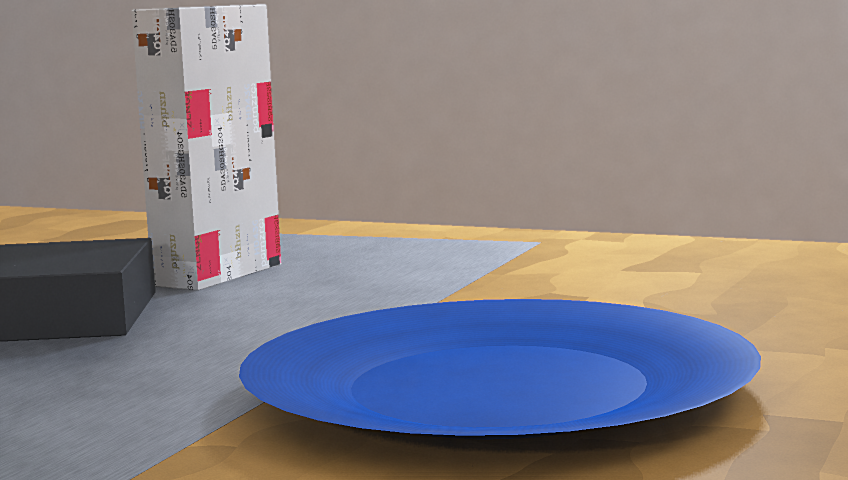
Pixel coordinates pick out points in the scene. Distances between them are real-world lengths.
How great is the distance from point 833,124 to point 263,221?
10.155 feet

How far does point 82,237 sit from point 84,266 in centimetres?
34.4

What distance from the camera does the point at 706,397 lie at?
561 mm

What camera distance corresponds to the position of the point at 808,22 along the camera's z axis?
375.1 cm

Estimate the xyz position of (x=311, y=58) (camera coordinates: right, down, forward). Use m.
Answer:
(-0.356, -0.574, 4.353)

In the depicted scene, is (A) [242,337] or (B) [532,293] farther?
(B) [532,293]

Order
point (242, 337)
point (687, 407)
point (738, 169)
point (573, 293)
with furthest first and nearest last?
point (738, 169) > point (573, 293) > point (242, 337) > point (687, 407)

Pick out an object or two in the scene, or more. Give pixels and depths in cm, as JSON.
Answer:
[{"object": "plate", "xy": [500, 367], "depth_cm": 66.5}]

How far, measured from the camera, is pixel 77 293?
0.771 meters

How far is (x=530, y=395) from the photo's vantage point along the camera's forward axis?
0.617 m

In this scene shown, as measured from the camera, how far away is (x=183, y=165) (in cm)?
88.1

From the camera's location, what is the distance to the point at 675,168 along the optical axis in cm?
396.3

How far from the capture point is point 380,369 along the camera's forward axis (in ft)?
2.198

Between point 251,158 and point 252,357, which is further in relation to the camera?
point 251,158

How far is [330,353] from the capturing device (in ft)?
2.222

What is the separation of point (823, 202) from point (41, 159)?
2.657 m

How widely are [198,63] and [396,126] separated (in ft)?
11.182

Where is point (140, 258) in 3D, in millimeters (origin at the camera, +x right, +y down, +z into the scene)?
(-172, 11, 836)
